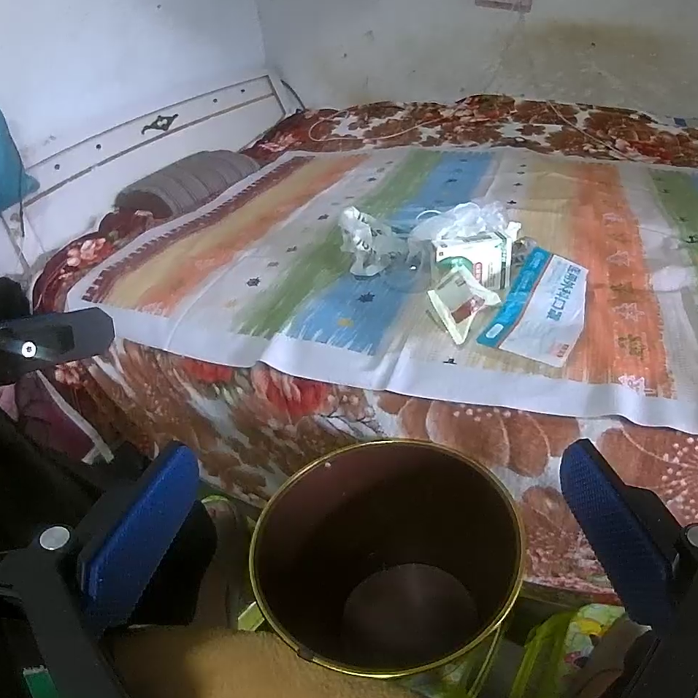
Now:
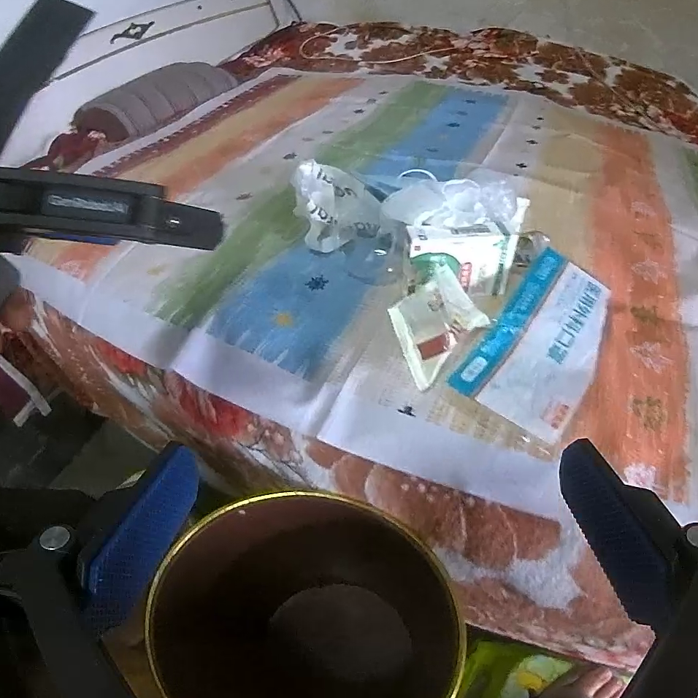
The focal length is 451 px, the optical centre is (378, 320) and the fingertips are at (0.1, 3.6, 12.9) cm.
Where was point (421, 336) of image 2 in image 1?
[453, 307]
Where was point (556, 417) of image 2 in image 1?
[560, 352]
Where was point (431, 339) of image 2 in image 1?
[461, 306]
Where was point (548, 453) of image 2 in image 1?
[557, 372]
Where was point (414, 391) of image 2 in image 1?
[453, 348]
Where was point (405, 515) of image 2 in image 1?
[459, 441]
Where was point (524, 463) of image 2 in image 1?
[541, 382]
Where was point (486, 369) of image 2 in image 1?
[503, 330]
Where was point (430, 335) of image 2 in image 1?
[460, 304]
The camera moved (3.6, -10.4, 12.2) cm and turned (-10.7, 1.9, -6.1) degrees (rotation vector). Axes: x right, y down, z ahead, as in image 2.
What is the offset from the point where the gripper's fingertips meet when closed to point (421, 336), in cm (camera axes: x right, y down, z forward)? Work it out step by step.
Match in image 1: (453, 307)
Lens distortion: small
Without the rotation = (453, 307) rotated by (10.7, -1.9, 6.1) degrees = (445, 229)
Disparity in y = 229 - 336 = -107 px
Pixels from centre = 229 - 320 = -91 px
Depth = (focal length * move down - pixels from centre * move ahead) / disparity = (451 * (-10.4) - (-91) * 12.2) / (-107) = (-4690.4 - (-1110.2)) / (-107) = -3580.2 / (-107) = 33.5 cm
Right of the camera = (x - centre x) * depth / focal length = (421 - 378) * 33.5 / 451 = 3.2 cm
Down from the camera = (y - centre y) * depth / focal length = (336 - 320) * 33.5 / 451 = 1.2 cm
From the fingertips = (right, down, depth) - fingertips = (3.2, 1.2, 33.5) - (0.1, 3.6, 12.9) = (3.1, -2.4, 20.6) cm
Between the fingers? no
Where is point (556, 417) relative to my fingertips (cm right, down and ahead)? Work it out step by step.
Match in image 1: (560, 352)
Lens distortion: large, but it has little effect on this depth
Without the rotation = (560, 352) rotated by (10.7, -1.9, 6.1) degrees = (543, 286)
Disparity in y = 286 - 417 = -131 px
Pixels from centre = 286 - 320 = -34 px
Depth = (focal length * move down - pixels from centre * move ahead) / disparity = (451 * (-10.4) - (-34) * 12.2) / (-131) = (-4690.4 - (-414.8)) / (-131) = -4275.6 / (-131) = 32.6 cm
Right of the camera ~ 13.9 cm
Down from the camera ~ 7.6 cm
From the fingertips = (right, down, depth) - fingertips = (13.9, 7.6, 32.6) - (0.1, 3.6, 12.9) = (13.8, 4.0, 19.7) cm
Between the fingers? no
